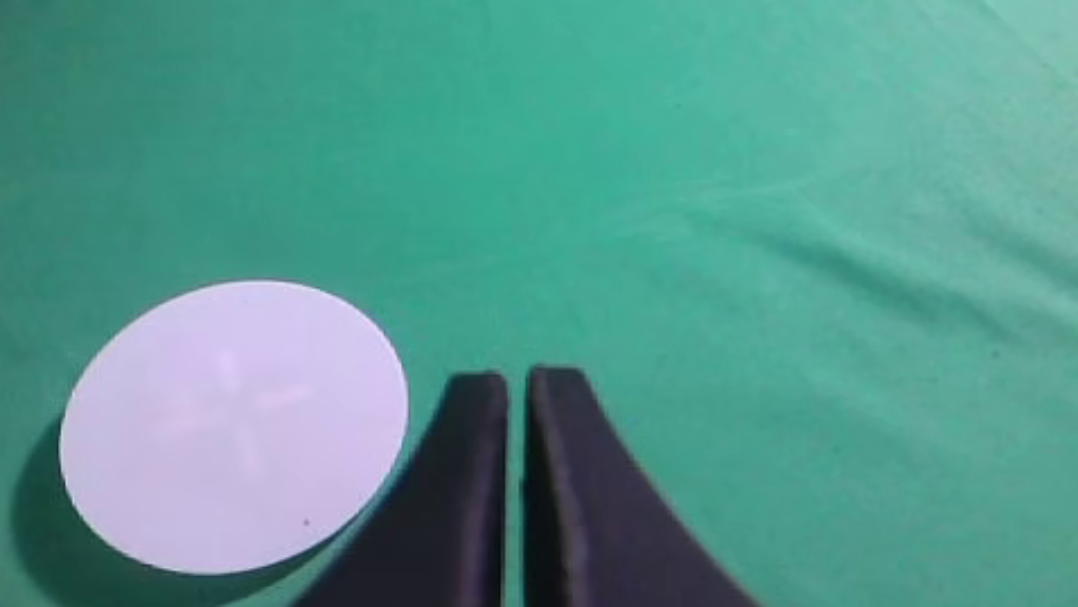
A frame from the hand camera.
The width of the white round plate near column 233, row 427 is 4.6 inches.
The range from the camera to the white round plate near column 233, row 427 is 15.2 inches.
